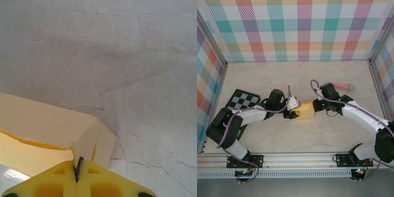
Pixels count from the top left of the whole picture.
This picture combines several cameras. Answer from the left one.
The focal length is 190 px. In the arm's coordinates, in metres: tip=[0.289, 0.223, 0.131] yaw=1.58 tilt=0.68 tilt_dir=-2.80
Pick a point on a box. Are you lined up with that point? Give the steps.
Box: pixel (17, 115)
Spot straight below the gripper: (98, 156)
Offset right in the image ≈ -0.036 m
Offset up in the image ≈ 0.028 m
Image right, in the arm's axes = (cos(yaw), sin(yaw)) = (cos(1.58), sin(1.58)) = (-0.009, 1.000)
Image up, in the arm's axes = (-sin(yaw), cos(yaw)) = (-1.000, -0.009)
Move = offset right × image right + offset up × image up = -0.036 × (-0.009, 1.000) + 0.028 × (-1.000, -0.009) = (-0.028, -0.036) m
Target = tip + move = (0.289, 0.223) + (-0.028, -0.036) = (0.261, 0.187) m
Length of the move = √((-0.028)² + (-0.036)²) = 0.046 m
Lined up (within 0.02 m)? 0.046 ≥ 0.02, so no
